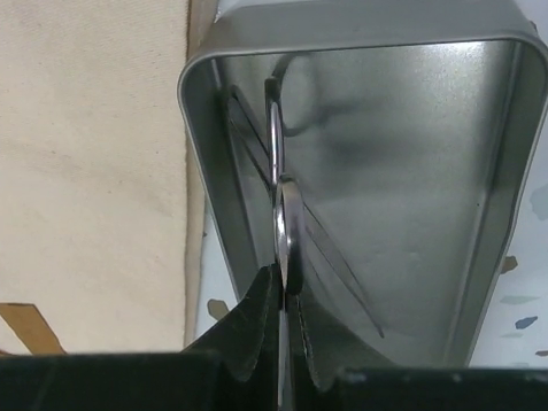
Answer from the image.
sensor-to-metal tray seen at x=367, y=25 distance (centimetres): 10.4
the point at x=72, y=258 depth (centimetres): 20.9
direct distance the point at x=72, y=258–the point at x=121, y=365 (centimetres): 19.4
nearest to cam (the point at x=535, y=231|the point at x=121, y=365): point at x=121, y=365
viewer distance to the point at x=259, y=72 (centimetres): 13.7
